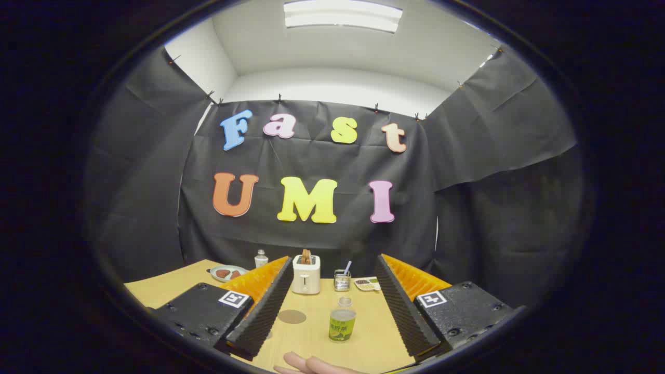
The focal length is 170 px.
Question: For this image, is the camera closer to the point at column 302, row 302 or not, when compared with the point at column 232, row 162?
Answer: yes

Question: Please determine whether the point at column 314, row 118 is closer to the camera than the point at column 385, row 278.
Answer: no

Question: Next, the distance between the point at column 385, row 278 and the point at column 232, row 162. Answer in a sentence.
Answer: The point at column 385, row 278 and the point at column 232, row 162 are 44.0 inches apart.

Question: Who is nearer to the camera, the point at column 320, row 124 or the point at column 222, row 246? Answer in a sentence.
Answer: Between the point at column 320, row 124 and the point at column 222, row 246, the lens is nearest to the point at column 222, row 246.

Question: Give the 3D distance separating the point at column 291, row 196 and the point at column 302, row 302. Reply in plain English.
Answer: Straight-line distance, the point at column 291, row 196 to the point at column 302, row 302: 26.0 inches.

